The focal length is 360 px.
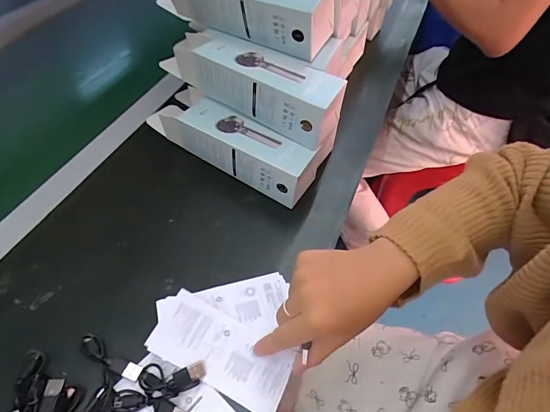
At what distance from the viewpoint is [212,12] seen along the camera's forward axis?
0.415 meters

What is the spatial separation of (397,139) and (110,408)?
0.785 meters

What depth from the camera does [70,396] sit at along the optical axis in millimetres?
291

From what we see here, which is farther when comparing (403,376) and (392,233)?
(403,376)

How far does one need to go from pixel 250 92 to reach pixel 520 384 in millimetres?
347

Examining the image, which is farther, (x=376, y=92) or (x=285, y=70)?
(x=376, y=92)

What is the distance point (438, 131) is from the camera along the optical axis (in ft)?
2.707

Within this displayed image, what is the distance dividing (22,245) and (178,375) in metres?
0.214

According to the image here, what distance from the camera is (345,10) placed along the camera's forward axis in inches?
16.74

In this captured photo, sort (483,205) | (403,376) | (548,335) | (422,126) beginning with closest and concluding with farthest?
(548,335) → (483,205) → (403,376) → (422,126)

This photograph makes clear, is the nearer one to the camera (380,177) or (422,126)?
(422,126)

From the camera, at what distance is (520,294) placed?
1.040 ft

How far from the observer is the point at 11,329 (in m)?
0.325

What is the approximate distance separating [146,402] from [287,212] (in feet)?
0.764

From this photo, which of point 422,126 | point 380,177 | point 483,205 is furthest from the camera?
point 380,177

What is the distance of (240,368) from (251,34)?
0.352 m

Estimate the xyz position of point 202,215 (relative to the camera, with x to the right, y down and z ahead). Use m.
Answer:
(-0.083, 0.011, 0.417)

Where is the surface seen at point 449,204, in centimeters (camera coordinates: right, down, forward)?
(16.5, -0.1, 34.0)

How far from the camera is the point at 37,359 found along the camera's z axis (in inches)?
11.87

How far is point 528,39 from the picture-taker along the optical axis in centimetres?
64.1

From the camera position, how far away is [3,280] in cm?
34.8

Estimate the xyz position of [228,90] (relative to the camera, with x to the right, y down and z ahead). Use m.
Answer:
(-0.052, -0.130, 0.407)

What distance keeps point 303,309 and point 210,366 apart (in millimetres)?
101
